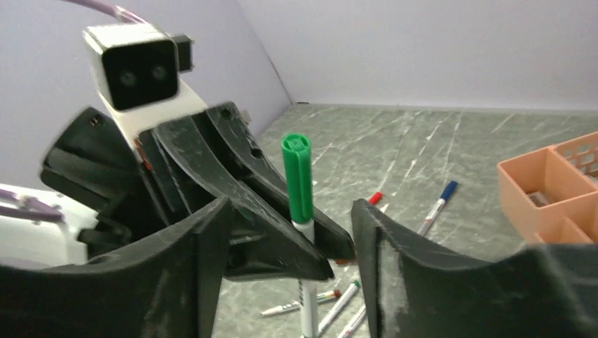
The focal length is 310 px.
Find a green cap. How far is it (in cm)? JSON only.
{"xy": [295, 144], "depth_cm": 12.4}
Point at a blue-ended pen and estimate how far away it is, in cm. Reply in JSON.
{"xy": [451, 186], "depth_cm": 49.7}
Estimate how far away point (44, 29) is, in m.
0.576
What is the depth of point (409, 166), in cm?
58.5
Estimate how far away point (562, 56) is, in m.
0.489
